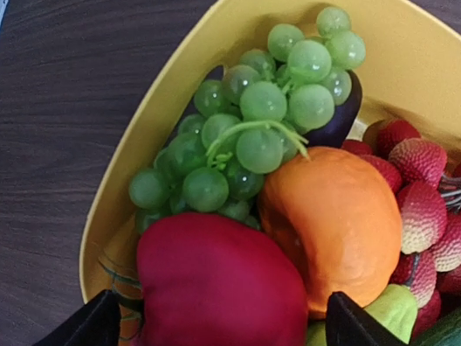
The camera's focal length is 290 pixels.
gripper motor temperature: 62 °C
How would the gripper need to translate, in its own coordinates, for its tips to touch the red pepper at (221, 293)? Use cm. Answer: 0.0 to the left, 2.0 up, 0.8 back
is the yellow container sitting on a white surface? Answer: No, the surface under it is dark brown with a wood-like grain.
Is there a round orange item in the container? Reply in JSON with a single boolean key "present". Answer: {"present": true}
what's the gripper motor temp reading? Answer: 62 °C
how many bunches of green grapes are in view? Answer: one bunch
